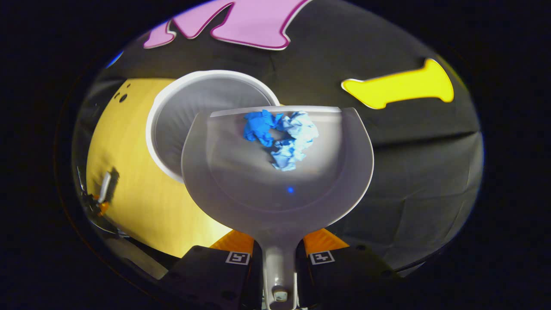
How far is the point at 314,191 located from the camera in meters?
0.147

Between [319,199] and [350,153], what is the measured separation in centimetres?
7.3

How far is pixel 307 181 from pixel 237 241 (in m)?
0.103

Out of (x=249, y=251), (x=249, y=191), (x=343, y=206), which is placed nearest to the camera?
(x=249, y=251)

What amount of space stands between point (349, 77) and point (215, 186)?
9.83 inches

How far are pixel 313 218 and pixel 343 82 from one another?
211mm

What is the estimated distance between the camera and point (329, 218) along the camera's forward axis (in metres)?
0.105

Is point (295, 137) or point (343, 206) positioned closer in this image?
point (343, 206)

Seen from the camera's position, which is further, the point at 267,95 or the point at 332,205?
the point at 267,95

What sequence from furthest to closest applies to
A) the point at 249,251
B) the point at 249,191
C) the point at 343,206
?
1. the point at 249,191
2. the point at 343,206
3. the point at 249,251

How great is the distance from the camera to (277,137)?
0.542 feet

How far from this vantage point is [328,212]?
11.6 cm

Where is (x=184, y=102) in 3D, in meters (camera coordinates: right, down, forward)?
(-0.147, -0.101, 0.165)

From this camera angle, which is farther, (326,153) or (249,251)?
(326,153)

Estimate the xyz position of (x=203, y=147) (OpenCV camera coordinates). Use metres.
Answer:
(-0.094, -0.017, 0.159)

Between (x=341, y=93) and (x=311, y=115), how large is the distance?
0.086 metres

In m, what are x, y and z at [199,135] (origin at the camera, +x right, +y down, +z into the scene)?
(-0.099, -0.033, 0.154)

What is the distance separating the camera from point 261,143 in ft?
0.552

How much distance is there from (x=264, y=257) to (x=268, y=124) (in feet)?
0.504

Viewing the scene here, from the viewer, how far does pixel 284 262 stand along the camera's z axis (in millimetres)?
70

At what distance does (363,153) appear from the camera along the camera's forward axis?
130 mm

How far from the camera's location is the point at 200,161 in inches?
5.83

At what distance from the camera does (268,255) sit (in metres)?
0.077
